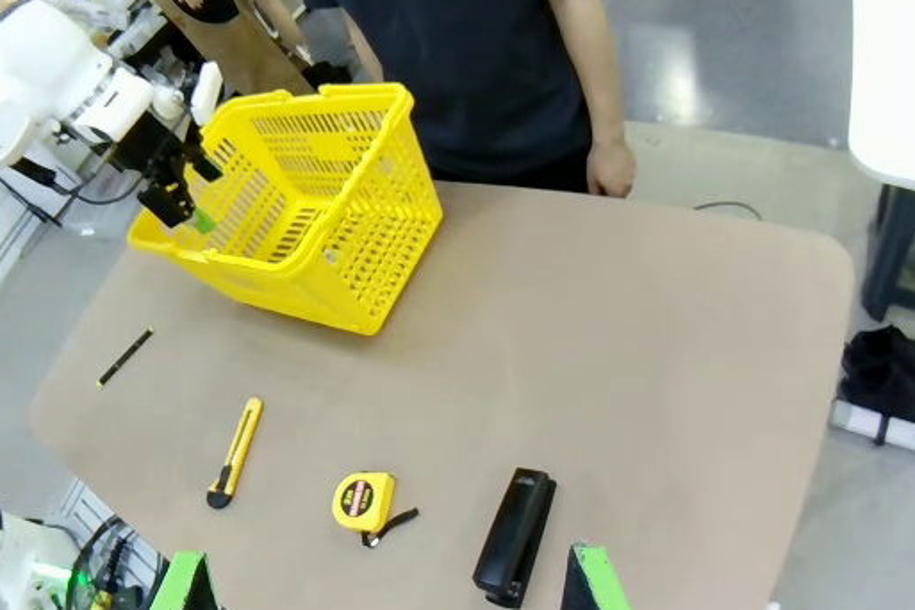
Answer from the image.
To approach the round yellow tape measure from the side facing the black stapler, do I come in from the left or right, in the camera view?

right

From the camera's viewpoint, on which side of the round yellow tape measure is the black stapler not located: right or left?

left

